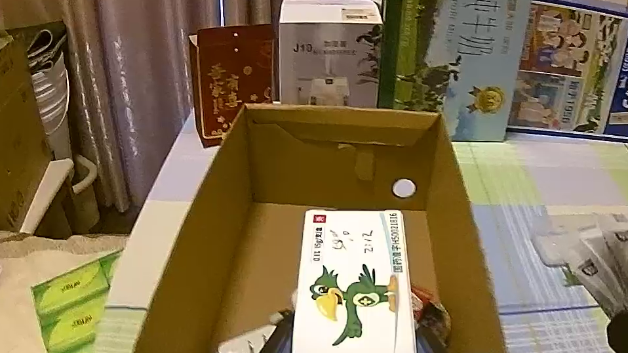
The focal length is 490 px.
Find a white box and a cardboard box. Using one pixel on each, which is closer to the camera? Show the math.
White box: pixel (327, 40), depth ≈ 60.5 cm
Cardboard box: pixel (592, 63), depth ≈ 68.5 cm
Depths: 60.5 < 68.5
Closer to the camera: white box
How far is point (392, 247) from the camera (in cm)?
17.3
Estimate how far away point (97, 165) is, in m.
1.622
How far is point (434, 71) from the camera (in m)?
0.648
